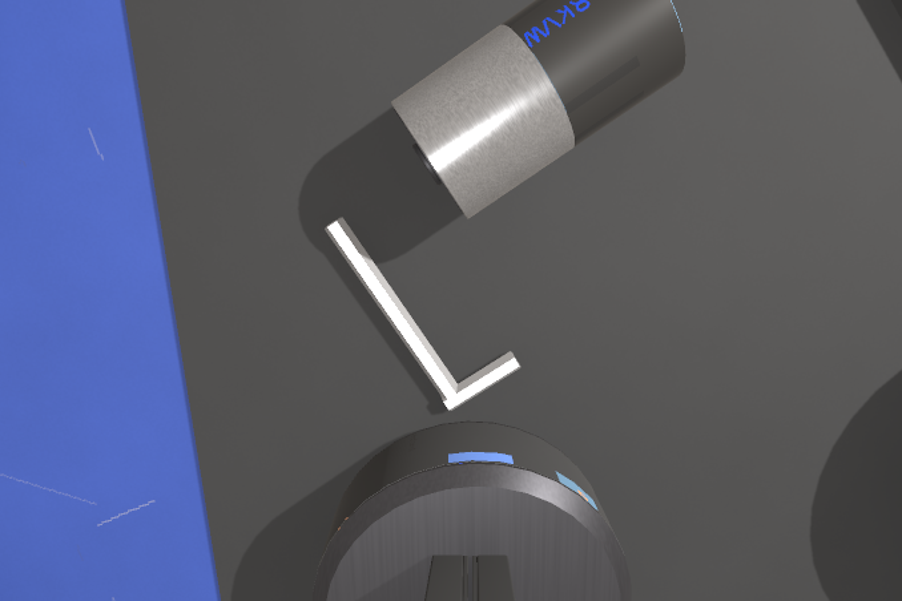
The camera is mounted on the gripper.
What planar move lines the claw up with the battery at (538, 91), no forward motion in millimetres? 15 mm to the right; 121 mm up
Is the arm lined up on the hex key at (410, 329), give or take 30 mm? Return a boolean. false
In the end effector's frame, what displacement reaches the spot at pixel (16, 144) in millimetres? 119 mm to the left; 112 mm up; 31 mm forward
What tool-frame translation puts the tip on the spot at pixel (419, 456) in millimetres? 13 mm to the left; 32 mm up; 14 mm forward
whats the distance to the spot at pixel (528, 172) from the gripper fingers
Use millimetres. 106 mm
